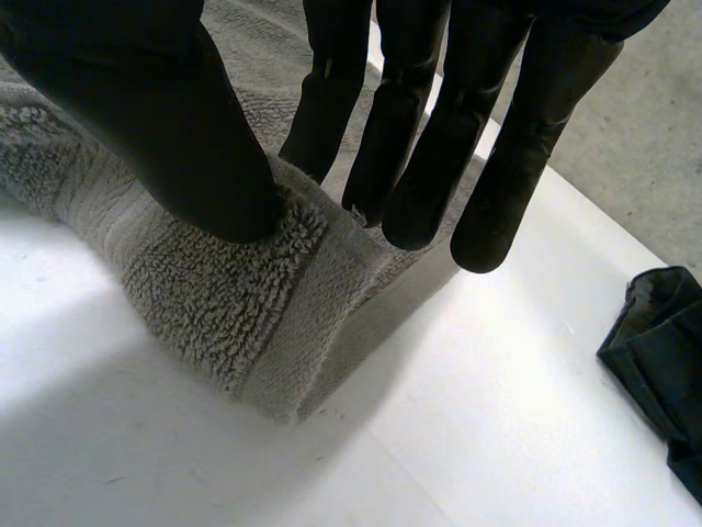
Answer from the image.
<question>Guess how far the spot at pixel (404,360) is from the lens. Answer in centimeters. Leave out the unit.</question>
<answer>18.5</answer>
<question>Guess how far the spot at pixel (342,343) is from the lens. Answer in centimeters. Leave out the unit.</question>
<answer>17.4</answer>
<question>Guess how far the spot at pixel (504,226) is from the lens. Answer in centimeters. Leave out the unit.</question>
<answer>11.2</answer>
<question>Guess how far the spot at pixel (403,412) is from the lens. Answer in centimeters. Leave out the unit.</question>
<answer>16.6</answer>
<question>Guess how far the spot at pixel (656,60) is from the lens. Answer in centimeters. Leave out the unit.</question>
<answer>49.4</answer>
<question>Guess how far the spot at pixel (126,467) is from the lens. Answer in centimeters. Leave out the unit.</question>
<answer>11.0</answer>
